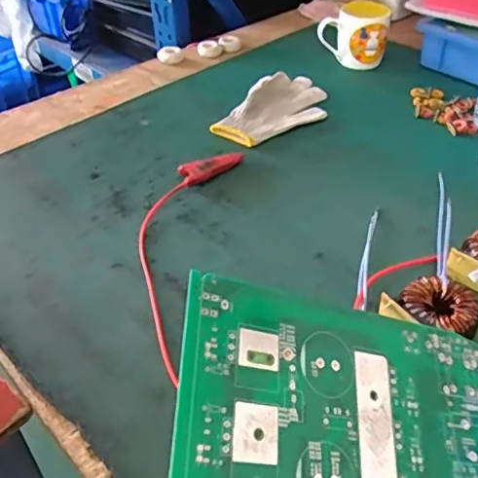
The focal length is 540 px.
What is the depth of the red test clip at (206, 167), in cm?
69.4
